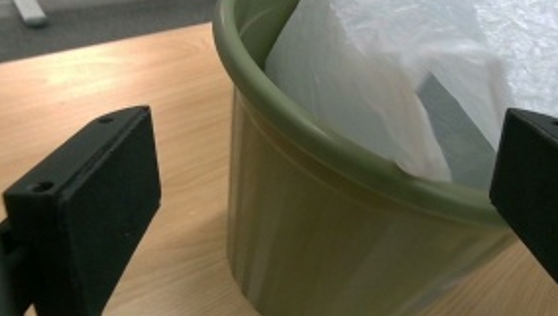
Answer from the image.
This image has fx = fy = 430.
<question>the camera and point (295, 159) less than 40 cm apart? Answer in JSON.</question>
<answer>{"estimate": true}</answer>
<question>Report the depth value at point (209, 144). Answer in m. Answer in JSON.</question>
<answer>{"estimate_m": 0.407}</answer>
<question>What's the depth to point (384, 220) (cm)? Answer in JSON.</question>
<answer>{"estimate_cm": 17.2}</answer>
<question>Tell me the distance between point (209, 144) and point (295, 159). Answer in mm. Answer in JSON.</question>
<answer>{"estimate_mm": 243}</answer>
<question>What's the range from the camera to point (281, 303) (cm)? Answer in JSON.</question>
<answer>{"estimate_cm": 27.3}</answer>
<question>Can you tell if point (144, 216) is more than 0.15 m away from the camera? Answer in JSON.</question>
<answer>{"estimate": false}</answer>
